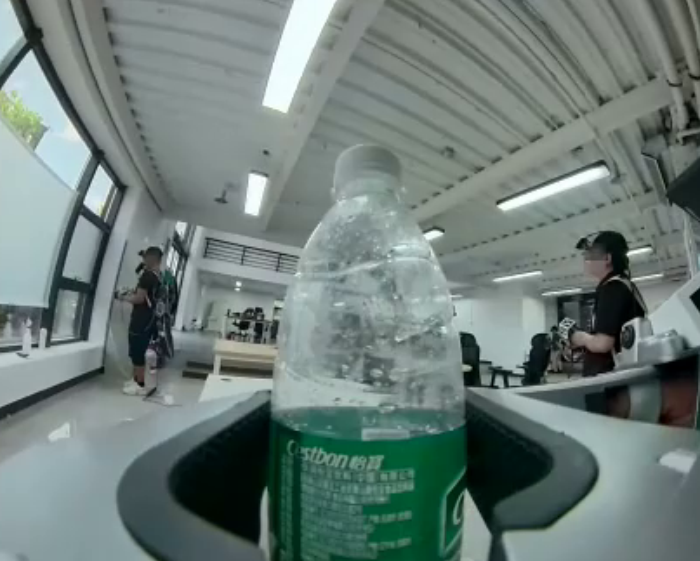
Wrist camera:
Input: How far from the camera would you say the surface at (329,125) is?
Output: 221.8 centimeters
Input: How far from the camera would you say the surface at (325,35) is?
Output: 132.4 centimeters
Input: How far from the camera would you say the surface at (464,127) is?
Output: 199.6 centimeters
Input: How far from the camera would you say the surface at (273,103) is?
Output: 157.7 centimeters
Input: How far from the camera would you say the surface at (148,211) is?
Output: 347.5 centimeters
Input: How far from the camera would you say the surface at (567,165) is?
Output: 214.4 centimeters
